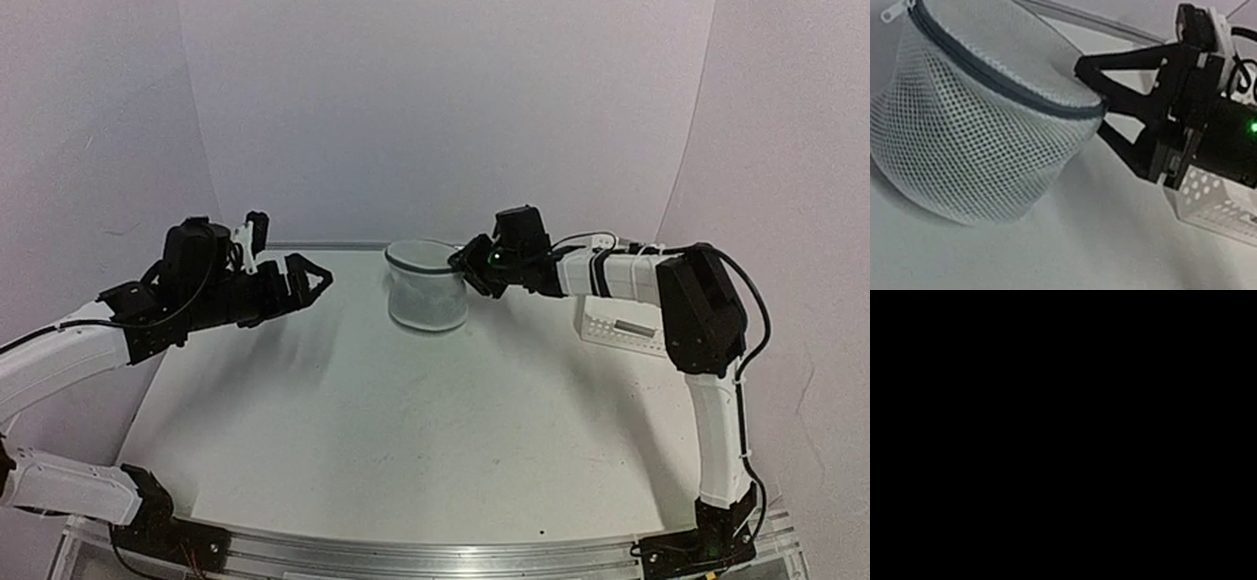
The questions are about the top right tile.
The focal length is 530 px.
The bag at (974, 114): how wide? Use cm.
15.1 centimeters
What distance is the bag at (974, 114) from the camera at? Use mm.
339 millimeters
